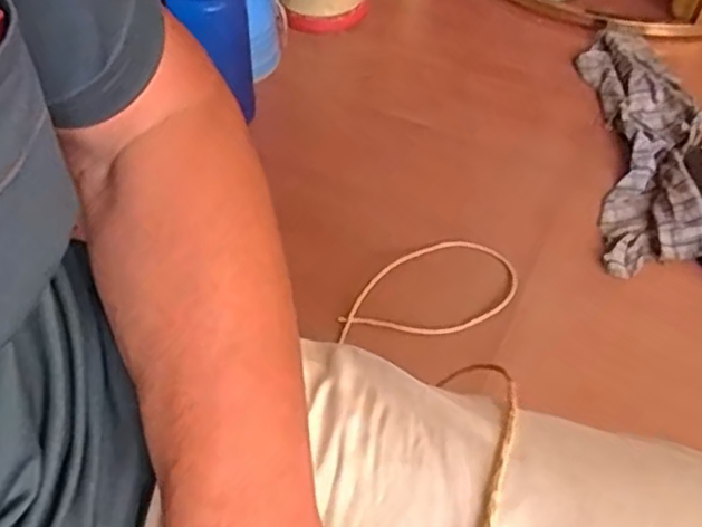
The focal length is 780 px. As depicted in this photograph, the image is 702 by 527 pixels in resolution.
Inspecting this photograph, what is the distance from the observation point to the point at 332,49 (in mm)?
1298

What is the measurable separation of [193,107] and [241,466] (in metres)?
0.16

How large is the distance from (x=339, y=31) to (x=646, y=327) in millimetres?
679

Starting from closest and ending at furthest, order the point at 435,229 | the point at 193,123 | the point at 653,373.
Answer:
the point at 193,123
the point at 653,373
the point at 435,229

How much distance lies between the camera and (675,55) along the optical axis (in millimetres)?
1327

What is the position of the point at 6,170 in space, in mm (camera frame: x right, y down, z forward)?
(-104, -28, 233)

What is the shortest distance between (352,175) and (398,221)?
13.3 centimetres

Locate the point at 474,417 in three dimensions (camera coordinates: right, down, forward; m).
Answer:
(0.058, 0.072, 0.370)

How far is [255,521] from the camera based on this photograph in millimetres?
291

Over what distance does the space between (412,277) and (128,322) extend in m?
0.70

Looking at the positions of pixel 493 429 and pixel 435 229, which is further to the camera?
pixel 435 229

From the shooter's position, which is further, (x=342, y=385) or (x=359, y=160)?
(x=359, y=160)

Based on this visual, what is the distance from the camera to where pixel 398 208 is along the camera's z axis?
110.6cm

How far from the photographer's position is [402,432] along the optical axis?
0.36m

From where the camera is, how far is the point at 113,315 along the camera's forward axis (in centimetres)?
33.4

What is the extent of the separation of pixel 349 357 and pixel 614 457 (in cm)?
14.5

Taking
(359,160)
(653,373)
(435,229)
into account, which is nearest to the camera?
(653,373)

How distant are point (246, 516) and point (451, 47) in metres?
1.10

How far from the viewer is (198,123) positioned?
346 mm

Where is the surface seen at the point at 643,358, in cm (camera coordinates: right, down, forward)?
(36.3, 11.8, 97.0)

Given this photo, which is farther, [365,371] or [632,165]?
[632,165]

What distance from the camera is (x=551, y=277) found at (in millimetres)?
1026

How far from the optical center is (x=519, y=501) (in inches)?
13.00
